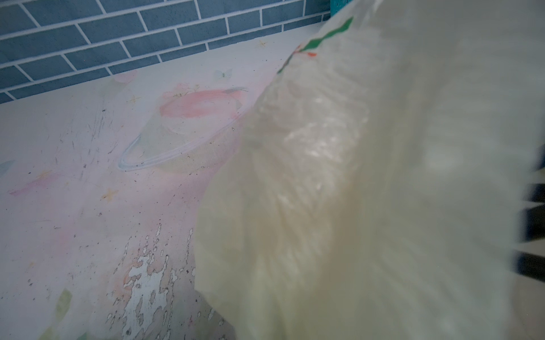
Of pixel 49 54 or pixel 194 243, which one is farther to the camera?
pixel 49 54

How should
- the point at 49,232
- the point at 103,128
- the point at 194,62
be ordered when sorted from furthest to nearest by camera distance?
the point at 194,62 > the point at 103,128 > the point at 49,232

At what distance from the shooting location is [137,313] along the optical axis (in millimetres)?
212

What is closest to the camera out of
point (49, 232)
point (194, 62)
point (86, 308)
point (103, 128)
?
point (86, 308)

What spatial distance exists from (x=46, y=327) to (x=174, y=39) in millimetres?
548

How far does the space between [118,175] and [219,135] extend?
0.170 meters

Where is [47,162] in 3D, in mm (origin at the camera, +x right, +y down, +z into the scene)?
(-374, -34, 326)

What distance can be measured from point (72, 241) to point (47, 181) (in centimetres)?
12.8

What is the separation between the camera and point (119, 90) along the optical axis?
420 millimetres

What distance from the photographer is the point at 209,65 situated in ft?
1.467

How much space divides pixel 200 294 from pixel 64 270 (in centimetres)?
18.1

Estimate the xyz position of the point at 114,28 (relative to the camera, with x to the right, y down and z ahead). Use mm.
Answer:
(-329, -314, 414)

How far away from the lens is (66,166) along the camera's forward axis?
321 mm

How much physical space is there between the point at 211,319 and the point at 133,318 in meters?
0.088

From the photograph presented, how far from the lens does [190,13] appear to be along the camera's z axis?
1.468ft

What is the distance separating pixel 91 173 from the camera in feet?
1.023

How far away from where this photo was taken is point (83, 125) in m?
0.371

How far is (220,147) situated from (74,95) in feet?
1.240

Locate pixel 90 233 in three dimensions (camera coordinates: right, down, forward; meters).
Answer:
(-0.242, 0.064, 0.261)

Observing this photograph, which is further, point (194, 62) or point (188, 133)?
point (194, 62)

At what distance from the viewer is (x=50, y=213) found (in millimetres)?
279

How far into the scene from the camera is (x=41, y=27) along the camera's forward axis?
369 millimetres

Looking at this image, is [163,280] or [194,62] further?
[194,62]
